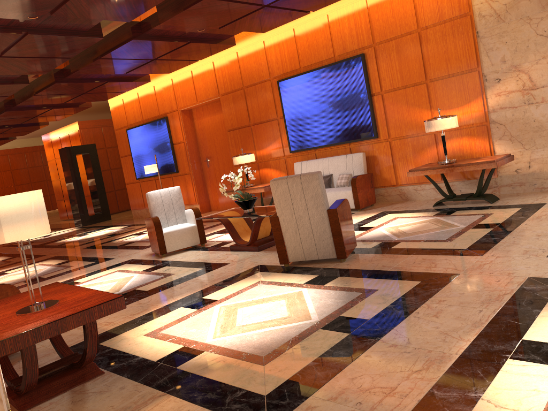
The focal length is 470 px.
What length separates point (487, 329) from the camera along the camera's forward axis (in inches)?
108

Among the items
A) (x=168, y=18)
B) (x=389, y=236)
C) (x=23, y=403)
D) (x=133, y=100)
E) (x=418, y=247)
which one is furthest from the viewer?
(x=133, y=100)

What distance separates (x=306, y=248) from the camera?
16.1ft

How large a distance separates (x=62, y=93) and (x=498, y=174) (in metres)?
8.76

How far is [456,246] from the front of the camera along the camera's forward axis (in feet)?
15.2

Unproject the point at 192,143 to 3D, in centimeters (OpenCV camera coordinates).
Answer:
(-204, -108, 1193)

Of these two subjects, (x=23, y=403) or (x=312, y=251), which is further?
(x=312, y=251)

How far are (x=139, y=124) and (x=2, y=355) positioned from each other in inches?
436

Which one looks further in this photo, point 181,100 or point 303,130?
point 181,100

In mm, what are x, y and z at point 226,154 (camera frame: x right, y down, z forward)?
(-1152, -760, 11401)

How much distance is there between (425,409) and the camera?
209cm

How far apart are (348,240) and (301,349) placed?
2.10 meters

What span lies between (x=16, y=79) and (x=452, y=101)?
299 inches

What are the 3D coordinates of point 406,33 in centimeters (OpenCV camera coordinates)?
(211, -243, 751)

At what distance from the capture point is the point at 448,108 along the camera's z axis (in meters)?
7.26

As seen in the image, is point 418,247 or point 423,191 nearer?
point 418,247

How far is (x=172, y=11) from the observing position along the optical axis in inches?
255

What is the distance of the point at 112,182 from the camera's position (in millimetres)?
17572

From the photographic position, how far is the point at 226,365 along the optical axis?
2912 mm

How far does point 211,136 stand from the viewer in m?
11.6

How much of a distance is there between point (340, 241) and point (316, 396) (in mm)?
2468

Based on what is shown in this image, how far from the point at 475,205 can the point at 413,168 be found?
1037mm

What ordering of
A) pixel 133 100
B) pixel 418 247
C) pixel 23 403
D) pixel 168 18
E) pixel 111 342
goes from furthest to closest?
pixel 133 100 > pixel 168 18 > pixel 418 247 > pixel 111 342 > pixel 23 403
